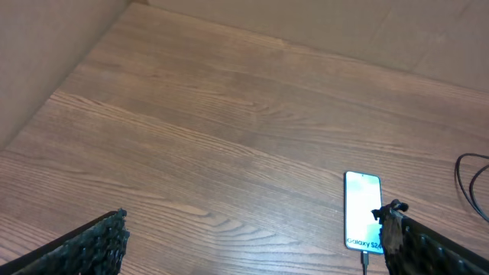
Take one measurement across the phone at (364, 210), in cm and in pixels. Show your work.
Real size ≈ 15.7 cm
Endpoints: (364, 173), (364, 250)
Size in pixels = 250 - 173 = 77 px
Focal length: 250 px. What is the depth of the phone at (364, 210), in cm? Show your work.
Distance = focal length · real size / size in pixels = 250 · 15.7 / 77 = 51.0 cm
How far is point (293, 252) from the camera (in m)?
0.46
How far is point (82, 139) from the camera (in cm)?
54.2
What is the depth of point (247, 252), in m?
0.46
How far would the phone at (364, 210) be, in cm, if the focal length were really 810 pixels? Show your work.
Distance = focal length · real size / size in pixels = 810 · 15.7 / 77 = 165.2 cm
